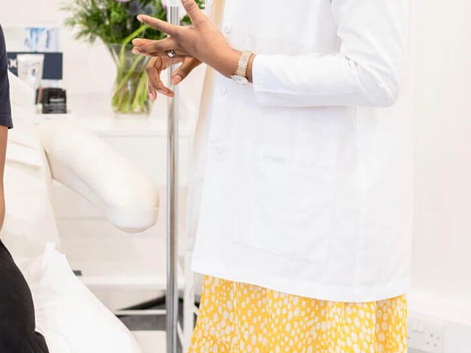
How far from the camera would you say the iv drip stand near (x=170, y=266) is?
2.93 m
how much farther is the flower bouquet near (x=118, y=18) compared to the lab coat sleeve near (x=354, y=19)
1.11 m
What's the depth of the glass vase near (x=130, y=82) in this frame?
3.44 m
Estimate how far from the lens point (x=348, y=7) is.
2.23 m
Estimate how far the flower bouquet near (x=118, y=18) lies from the lab coat sleeve near (x=354, y=19) in the physical scene.
1.18 m
Depth order question: does point (x=123, y=6) come after point (x=400, y=215) going away from the camera? True or false?
true
What's the camera depth reading for point (x=293, y=128)?
2.32 m
